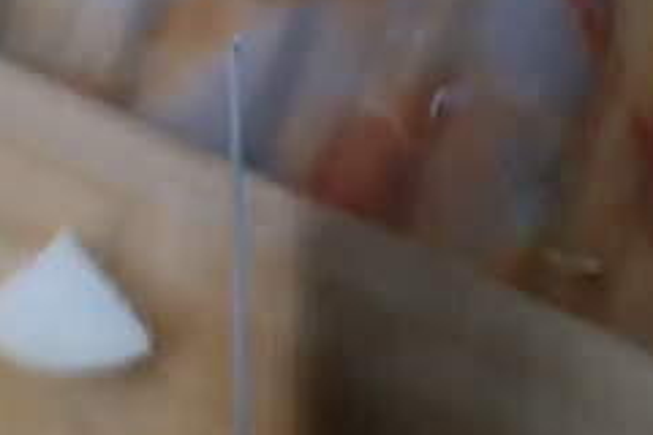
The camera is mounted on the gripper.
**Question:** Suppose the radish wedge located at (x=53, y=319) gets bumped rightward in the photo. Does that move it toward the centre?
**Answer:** yes

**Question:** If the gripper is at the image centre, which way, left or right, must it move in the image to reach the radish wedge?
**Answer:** left

